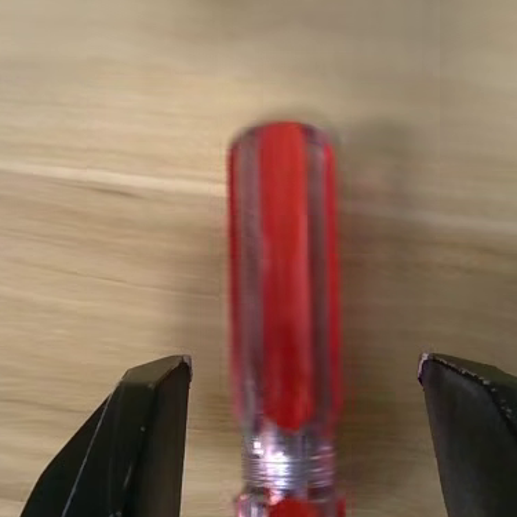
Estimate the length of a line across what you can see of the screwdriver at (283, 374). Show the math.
True span ≈ 2.3 cm
Edges: (232, 376), (340, 373)
Span in the image = √((340 − 232)² + (376 − 373)²) = 108 px
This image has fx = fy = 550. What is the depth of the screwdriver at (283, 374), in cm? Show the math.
Depth = focal length × true span / span in the image = 550 × 2.3 / 108 = 11.7 cm
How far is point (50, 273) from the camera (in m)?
0.137
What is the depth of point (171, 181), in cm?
13.8
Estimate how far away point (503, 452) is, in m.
0.074
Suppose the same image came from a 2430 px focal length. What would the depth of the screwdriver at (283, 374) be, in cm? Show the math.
Depth = focal length × true span / span in the image = 2430 × 2.3 / 108 = 51.8 cm
